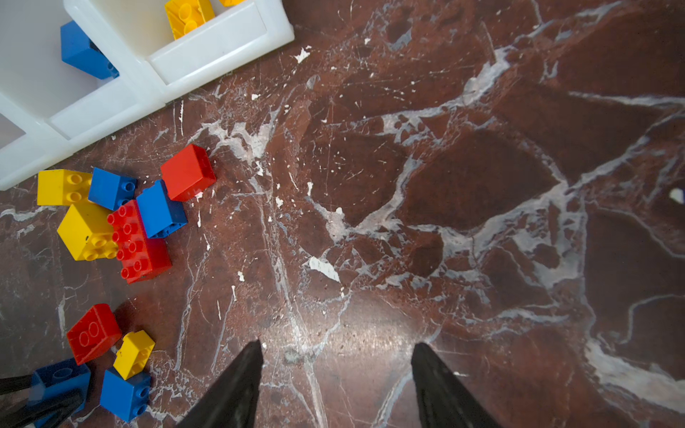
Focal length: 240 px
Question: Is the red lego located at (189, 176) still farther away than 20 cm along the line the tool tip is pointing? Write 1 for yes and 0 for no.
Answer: 0

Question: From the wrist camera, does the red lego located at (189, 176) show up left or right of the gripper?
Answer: left

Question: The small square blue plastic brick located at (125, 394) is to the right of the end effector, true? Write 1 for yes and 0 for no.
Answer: 0

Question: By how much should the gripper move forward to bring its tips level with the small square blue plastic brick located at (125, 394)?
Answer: 6 cm

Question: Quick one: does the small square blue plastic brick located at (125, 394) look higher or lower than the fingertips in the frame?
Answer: lower

